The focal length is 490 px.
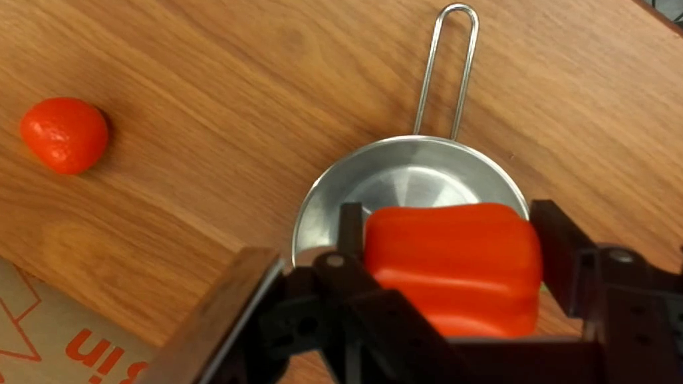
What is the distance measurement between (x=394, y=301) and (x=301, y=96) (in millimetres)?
199

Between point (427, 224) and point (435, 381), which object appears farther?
point (427, 224)

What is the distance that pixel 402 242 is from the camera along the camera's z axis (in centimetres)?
15.3

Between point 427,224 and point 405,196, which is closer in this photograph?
point 427,224

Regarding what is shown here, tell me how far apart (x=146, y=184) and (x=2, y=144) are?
0.291 feet

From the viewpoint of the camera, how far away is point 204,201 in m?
0.301

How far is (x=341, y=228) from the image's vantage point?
0.143 m

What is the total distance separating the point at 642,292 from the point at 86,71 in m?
0.295

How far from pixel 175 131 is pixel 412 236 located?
18.9cm

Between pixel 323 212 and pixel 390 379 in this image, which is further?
pixel 323 212

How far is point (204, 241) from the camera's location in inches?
12.09

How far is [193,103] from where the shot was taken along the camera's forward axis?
0.286 m

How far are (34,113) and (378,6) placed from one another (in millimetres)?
191

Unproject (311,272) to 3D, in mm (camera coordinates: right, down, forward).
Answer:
(-8, 21, 127)

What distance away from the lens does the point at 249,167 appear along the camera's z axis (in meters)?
0.293

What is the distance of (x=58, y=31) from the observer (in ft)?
0.923

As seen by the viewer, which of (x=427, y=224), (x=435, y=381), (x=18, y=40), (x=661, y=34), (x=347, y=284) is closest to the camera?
(x=435, y=381)

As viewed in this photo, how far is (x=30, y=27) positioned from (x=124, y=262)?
5.77 inches

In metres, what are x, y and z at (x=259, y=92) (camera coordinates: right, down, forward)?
(-0.047, -0.057, 0.281)

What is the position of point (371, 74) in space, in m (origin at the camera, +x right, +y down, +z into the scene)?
(0.017, -0.067, 0.272)

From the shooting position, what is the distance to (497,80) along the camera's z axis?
0.267 metres

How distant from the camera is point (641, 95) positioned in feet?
0.861

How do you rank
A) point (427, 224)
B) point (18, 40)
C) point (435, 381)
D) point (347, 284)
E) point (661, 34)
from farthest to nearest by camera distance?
point (18, 40), point (661, 34), point (427, 224), point (347, 284), point (435, 381)
